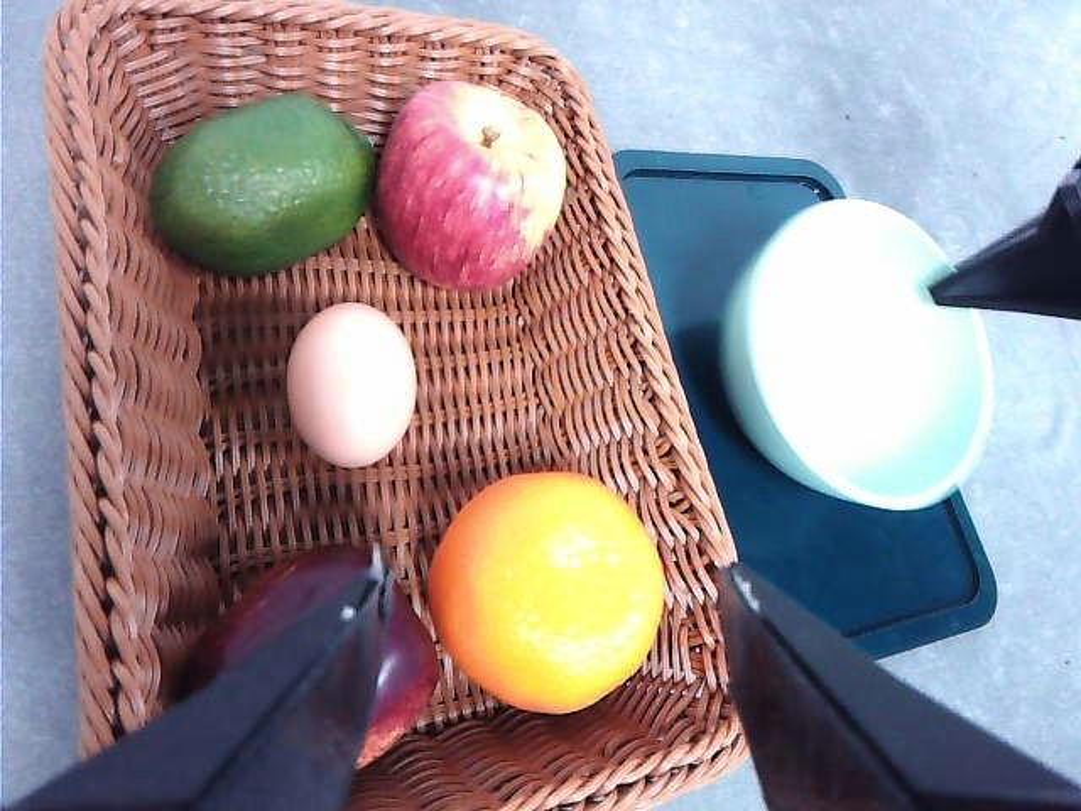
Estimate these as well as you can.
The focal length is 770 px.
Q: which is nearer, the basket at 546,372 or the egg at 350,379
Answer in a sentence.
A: Checking the basket at 546,372 against the egg at 350,379, the one with less depth is the egg.
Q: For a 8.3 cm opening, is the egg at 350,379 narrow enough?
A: Yes
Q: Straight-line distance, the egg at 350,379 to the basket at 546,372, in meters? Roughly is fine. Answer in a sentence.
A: Measured point to point, the egg at 350,379 and the basket at 546,372 are 0.10 m apart.
